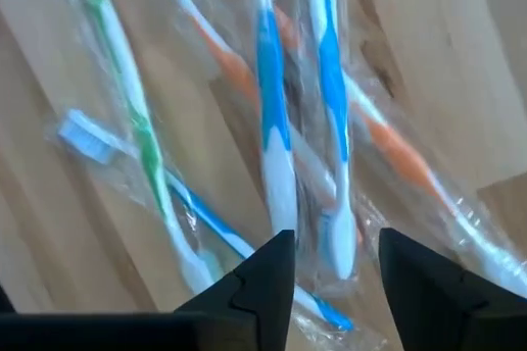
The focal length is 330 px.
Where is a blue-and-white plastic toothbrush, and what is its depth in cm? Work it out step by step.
Position in the image: (278, 169)
Opposite edges: (261, 117), (287, 114)
Span in the image = sqrt((287 - 261)^2 + (117 - 114)^2) = 26 px
True span: about 1.2 cm
Depth = focal length * true span / span in the image = 330 * 1.2 / 26 = 15.2 cm
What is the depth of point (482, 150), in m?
0.154
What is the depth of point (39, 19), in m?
0.173
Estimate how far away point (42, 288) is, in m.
0.203
